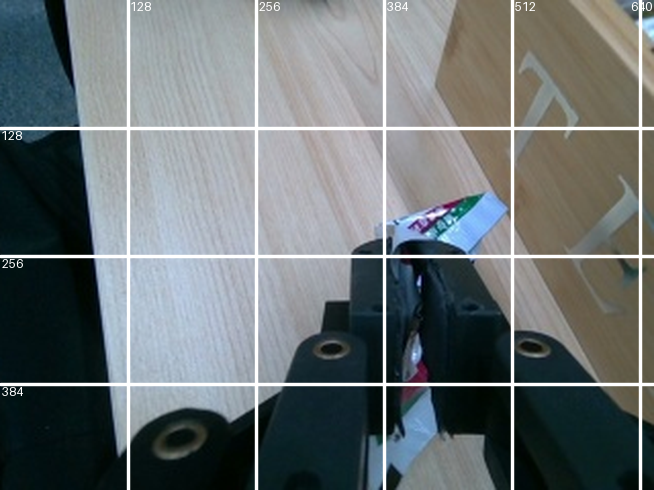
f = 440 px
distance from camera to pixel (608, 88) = 109 mm
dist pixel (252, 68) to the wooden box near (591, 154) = 150 mm
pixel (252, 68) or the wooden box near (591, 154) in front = the wooden box near (591, 154)
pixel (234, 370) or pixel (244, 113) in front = pixel (234, 370)
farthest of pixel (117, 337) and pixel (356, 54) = pixel (356, 54)
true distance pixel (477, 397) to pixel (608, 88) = 89 mm
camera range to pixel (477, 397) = 75 mm
